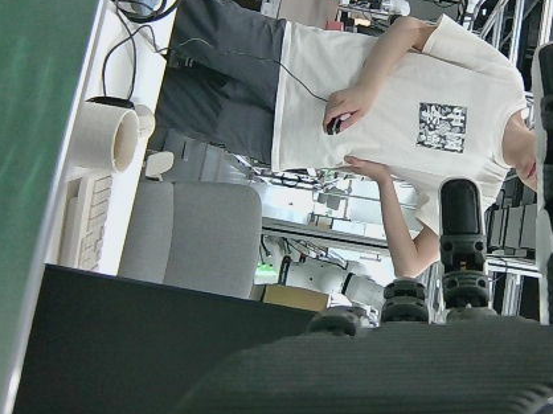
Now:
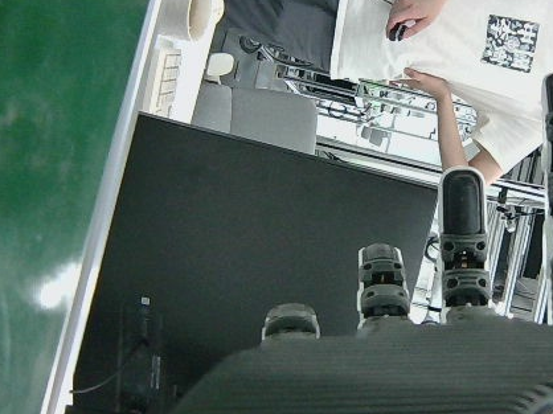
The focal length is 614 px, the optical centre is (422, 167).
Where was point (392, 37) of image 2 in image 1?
[329, 131]
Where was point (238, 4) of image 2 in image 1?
[177, 107]
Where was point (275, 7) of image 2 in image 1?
[214, 107]
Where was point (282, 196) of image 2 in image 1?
[201, 338]
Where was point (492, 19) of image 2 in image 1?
[423, 106]
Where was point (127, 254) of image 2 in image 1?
[51, 403]
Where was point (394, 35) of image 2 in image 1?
[331, 129]
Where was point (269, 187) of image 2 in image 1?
[187, 330]
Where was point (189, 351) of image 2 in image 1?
out of view
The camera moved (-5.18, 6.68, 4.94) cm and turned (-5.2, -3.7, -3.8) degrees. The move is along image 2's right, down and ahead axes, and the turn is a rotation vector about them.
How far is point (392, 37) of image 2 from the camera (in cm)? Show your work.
Match in image 1: (329, 131)
Lens distortion: small
With the camera's turn undone = (329, 131) rotated by (5.2, 3.7, 3.8) degrees = (373, 70)
Disparity in y = 70 - 37 = 33 px
Pixels from centre = 70 - 167 = -97 px
Depth = (focal length * move down - pixels from centre * move ahead) / disparity = (614 * 6.68 - (-97) * 4.94) / 33 = (4101.52 - (-479.18)) / 33 = 4580.7 / 33 = 138.8 cm
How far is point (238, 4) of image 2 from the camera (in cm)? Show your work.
Match in image 1: (177, 107)
Lens distortion: small
With the camera's turn undone = (177, 107) rotated by (5.2, 3.7, 3.8) degrees = (225, 37)
Disparity in y = 37 - 4 = 33 px
Pixels from centre = 37 - 167 = -130 px
Depth = (focal length * move down - pixels from centre * move ahead) / disparity = (614 * 6.68 - (-130) * 4.94) / 33 = (4101.52 - (-642.2)) / 33 = 4743.72 / 33 = 143.7 cm
